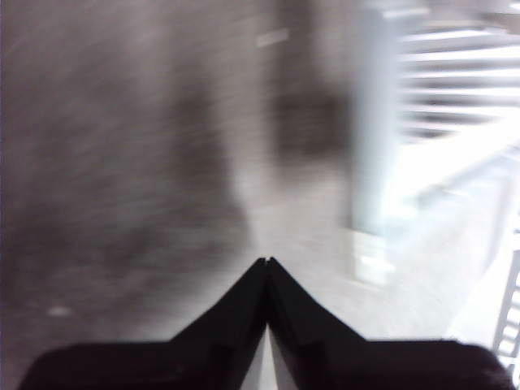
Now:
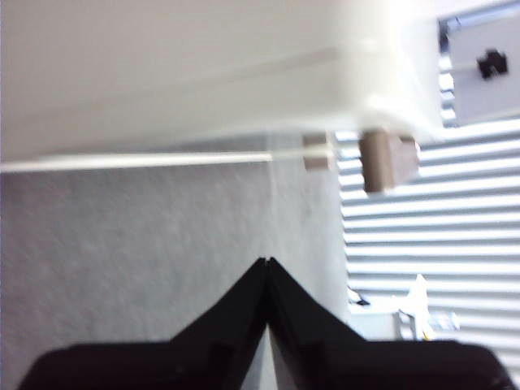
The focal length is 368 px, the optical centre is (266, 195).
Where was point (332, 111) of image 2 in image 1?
moved
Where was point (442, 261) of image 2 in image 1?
out of view
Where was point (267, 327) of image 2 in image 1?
on the gripper
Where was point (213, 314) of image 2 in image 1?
on the gripper
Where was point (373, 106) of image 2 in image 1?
moved
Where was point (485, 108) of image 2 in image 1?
out of view
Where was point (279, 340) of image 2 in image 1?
on the gripper
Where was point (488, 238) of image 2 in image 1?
out of view
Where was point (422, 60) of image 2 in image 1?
out of view
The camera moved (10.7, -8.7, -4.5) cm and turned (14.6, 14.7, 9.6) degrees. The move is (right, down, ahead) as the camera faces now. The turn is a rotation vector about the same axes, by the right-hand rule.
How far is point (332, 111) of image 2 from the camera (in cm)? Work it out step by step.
In image 1: it moved, so can't triangulate
Depth ~ 8.6 cm
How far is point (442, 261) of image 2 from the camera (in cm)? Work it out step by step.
In image 1: out of view, so can't triangulate
Depth ~ 147.5 cm
